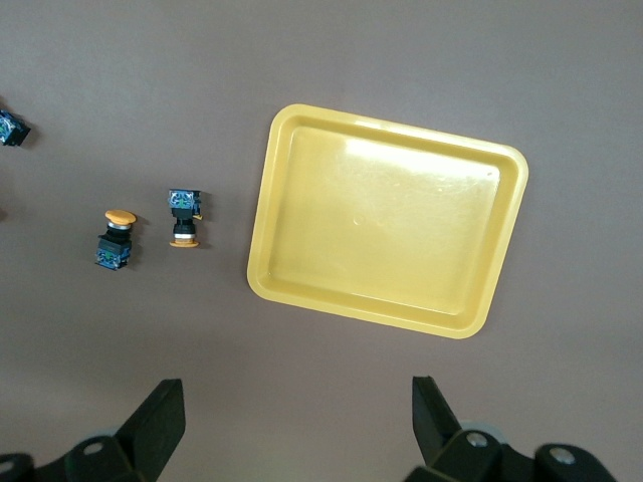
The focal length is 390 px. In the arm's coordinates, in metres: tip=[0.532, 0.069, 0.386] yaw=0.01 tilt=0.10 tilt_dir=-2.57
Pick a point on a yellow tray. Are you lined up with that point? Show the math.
Yellow tray: pixel (385, 220)
Going straight down, the gripper lands at: (337, 238)
Gap right in the picture ~ 0.065 m
Gap up in the picture ~ 0.025 m
Picture right, in the arm's axes = (cos(yaw), sin(yaw)) = (cos(0.01), sin(0.01)) = (1.000, 0.010)
Picture up, in the arm's axes = (-sin(yaw), cos(yaw)) = (-0.010, 1.000)
Move = gap right * picture right + gap up * picture up = 0.065 * (1.000, 0.010) + 0.025 * (-0.010, 1.000) = (0.065, 0.026) m
Goal = tip + move = (0.532, 0.069) + (0.065, 0.026) = (0.597, 0.095) m
Distance to move = sqrt(0.065**2 + 0.026**2) = 0.070 m
Lined up (within 0.02 m)? 0.070 >= 0.02, so no
